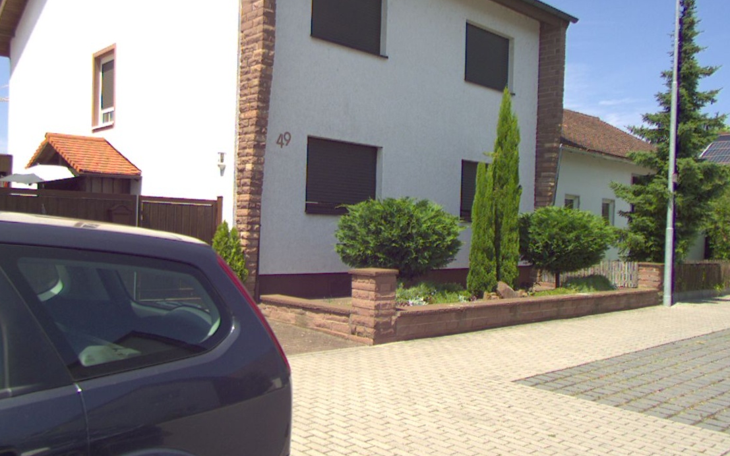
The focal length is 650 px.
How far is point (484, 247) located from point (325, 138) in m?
3.50

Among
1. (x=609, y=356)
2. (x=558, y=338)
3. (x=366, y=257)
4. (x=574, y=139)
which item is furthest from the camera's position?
(x=574, y=139)

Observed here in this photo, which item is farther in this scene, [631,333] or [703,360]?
[631,333]

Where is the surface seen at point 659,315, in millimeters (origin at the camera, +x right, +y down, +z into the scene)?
(5245, 1530, 12708)

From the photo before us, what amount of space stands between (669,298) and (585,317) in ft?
13.4

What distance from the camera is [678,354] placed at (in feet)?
28.8

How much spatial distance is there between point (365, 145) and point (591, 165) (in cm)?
898

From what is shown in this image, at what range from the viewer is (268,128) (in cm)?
1077

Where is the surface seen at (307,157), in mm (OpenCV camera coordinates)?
(-1016, -1179, 11394)

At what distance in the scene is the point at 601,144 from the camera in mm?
19505

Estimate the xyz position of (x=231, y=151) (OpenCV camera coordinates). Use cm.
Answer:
(-217, -120, 1037)

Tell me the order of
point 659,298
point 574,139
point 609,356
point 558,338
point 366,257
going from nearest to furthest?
1. point 609,356
2. point 558,338
3. point 366,257
4. point 659,298
5. point 574,139

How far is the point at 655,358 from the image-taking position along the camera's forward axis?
8.36 metres

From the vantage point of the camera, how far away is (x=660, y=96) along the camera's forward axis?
52.5 ft

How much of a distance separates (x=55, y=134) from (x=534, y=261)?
11.7 metres

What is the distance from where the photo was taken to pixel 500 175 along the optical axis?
13.0 meters

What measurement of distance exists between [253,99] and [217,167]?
1.29m

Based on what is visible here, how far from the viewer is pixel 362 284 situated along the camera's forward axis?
8386mm

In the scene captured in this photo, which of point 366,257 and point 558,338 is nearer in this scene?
point 558,338

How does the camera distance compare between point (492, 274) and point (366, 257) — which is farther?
point (492, 274)

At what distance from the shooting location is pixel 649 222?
51.0ft

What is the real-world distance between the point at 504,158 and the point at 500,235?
1413mm

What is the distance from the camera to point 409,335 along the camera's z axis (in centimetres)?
872
